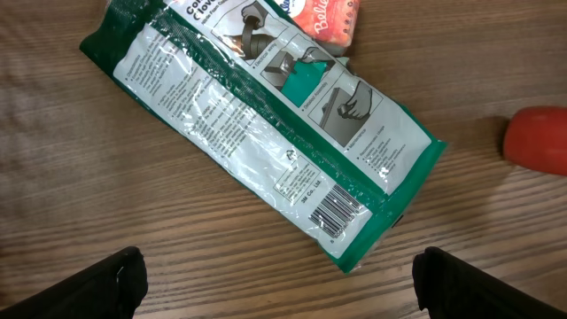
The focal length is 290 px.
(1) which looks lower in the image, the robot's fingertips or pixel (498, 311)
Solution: In the image, pixel (498, 311) appears lower than the robot's fingertips.
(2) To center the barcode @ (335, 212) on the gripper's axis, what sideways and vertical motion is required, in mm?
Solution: Go 41 millimeters to the right and 67 millimeters down.
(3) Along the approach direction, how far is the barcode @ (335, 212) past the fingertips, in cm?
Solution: 11.9 centimeters forward.
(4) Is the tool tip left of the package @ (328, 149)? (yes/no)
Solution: Yes.
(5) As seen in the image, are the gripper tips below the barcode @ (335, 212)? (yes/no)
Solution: Yes.
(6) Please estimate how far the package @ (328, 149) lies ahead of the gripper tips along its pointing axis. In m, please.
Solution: Approx. 0.135 meters.
